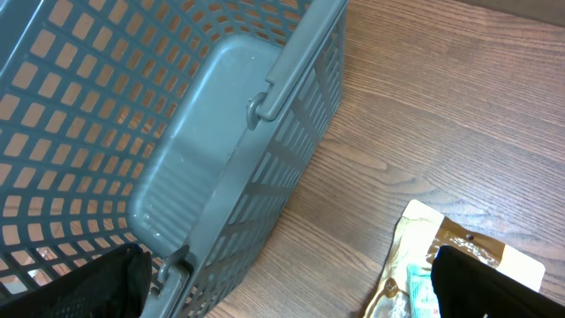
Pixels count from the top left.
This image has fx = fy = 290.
gap between jaw tips and the gray plastic basket at (169, 95)?
Options: 198 millimetres | 403 millimetres
403 millimetres
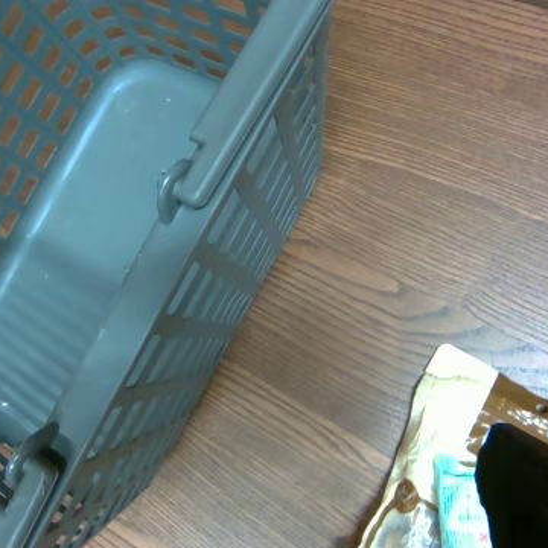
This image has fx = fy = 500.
gap between jaw tips and the gray plastic basket at (28, 165)?
Options: 141 millimetres | 239 millimetres | 404 millimetres
404 millimetres
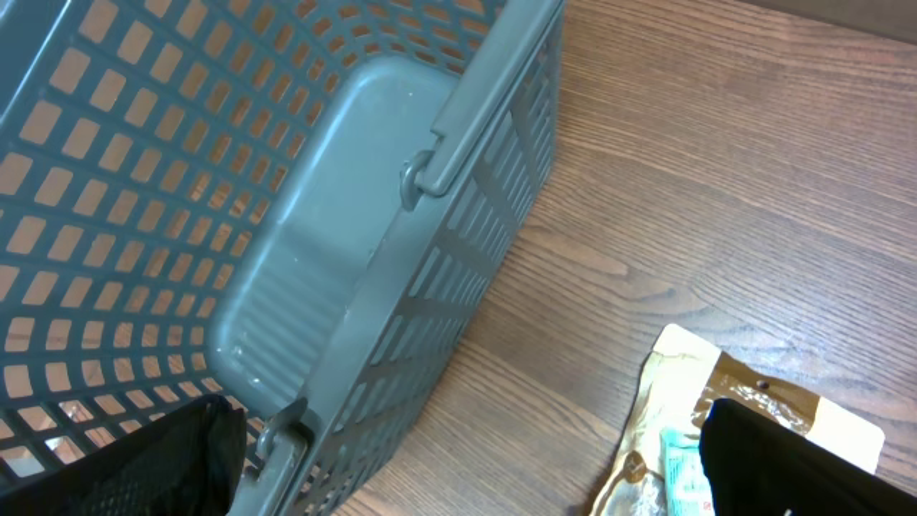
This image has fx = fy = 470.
gap between jaw tips and the gray plastic basket at (275, 162)?
Options: 228 millimetres | 405 millimetres | 128 millimetres
405 millimetres
